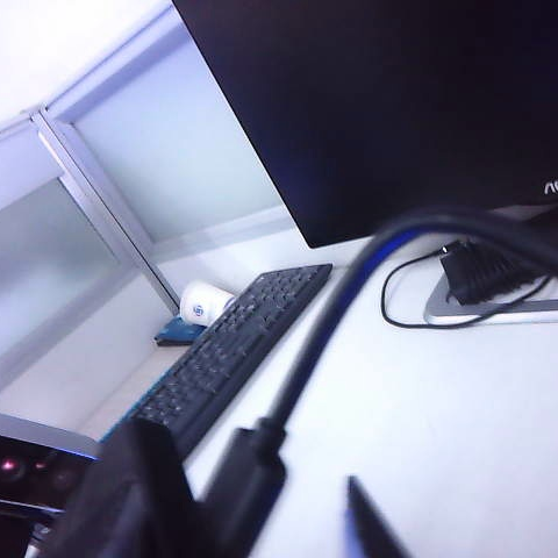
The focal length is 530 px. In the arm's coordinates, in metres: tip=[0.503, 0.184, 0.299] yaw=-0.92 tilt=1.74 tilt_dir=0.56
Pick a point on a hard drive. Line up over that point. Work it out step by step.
Hard drive: at (487, 265)
Going straight down, the gripper lands: below the image
Offset right in the image ≈ 0.117 m
Offset up in the image ≈ 0.390 m
Image right, in the arm's axes = (cos(yaw), sin(yaw)) = (cos(-0.92), sin(-0.92)) = (0.606, -0.796)
Image up, in the arm's axes = (-sin(yaw), cos(yaw)) = (0.796, 0.606)
Move = offset right * image right + offset up * image up = 0.117 * (0.606, -0.796) + 0.390 * (0.796, 0.606) = (0.381, 0.143) m
Target = tip + move = (0.503, 0.184) + (0.381, 0.143) = (0.884, 0.327) m
Distance to move = sqrt(0.381^2 + 0.143^2) = 0.407 m
Lined up before moving (within 0.02 m)? 0.407 >= 0.02, so no
